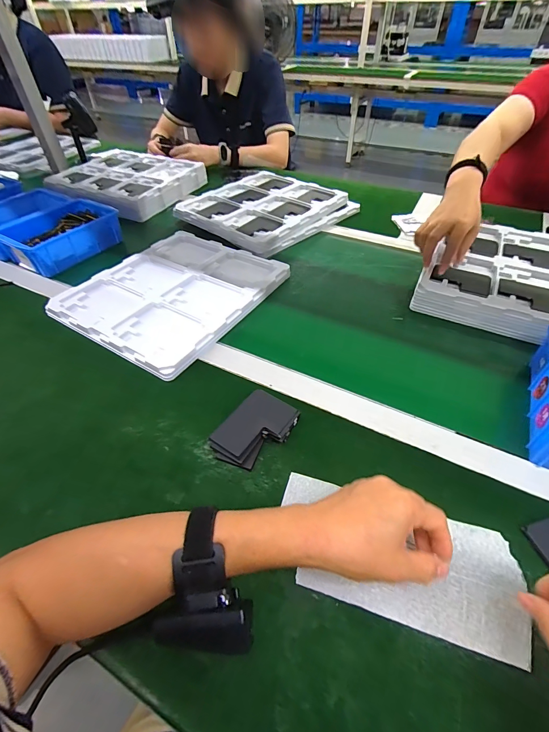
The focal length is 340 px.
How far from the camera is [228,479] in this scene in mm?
359

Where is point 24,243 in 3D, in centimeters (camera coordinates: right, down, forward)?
(-46.1, -22.5, 62.5)

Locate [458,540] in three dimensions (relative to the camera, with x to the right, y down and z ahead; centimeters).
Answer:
(17.3, 16.4, 31.9)

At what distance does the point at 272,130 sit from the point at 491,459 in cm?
106.7

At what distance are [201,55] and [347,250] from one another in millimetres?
764

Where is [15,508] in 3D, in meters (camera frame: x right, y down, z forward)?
(-0.261, 0.143, 0.342)

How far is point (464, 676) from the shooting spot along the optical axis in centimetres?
25.5

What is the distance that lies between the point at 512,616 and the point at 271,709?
20.5cm

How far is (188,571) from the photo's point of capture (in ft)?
0.76

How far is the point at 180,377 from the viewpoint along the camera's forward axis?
0.46m

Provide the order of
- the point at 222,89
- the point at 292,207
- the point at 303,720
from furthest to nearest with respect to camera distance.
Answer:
the point at 222,89 > the point at 292,207 > the point at 303,720

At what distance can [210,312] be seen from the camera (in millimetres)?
537

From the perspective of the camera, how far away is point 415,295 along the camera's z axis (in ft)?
1.78

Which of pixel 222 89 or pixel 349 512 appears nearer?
pixel 349 512

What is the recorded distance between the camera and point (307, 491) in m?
0.35

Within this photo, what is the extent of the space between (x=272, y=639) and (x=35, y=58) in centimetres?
150.4

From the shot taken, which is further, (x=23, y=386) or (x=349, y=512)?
(x=23, y=386)

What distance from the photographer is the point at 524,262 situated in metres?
0.59

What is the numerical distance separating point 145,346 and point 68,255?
0.29 metres

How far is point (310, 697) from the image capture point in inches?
9.75

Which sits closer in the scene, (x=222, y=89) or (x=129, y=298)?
(x=129, y=298)

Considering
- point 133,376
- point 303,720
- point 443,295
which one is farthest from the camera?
point 443,295

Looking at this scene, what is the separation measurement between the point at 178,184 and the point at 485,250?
0.70 m
